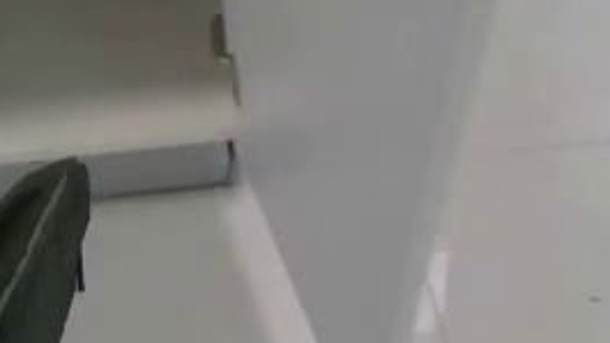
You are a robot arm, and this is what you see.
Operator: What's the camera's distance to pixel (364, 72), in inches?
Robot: It's 16.2 inches away.
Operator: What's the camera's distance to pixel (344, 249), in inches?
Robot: It's 20.9 inches away.
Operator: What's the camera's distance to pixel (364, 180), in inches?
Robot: It's 17.8 inches away.
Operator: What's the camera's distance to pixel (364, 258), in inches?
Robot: It's 19.2 inches away.
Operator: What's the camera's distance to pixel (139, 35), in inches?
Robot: It's 36.4 inches away.
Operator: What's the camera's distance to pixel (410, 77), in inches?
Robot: It's 14.0 inches away.
